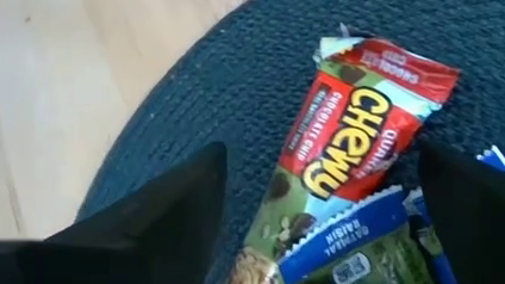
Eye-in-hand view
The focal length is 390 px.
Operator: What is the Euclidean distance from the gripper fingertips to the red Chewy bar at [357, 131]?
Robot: That's about 1.1 cm.
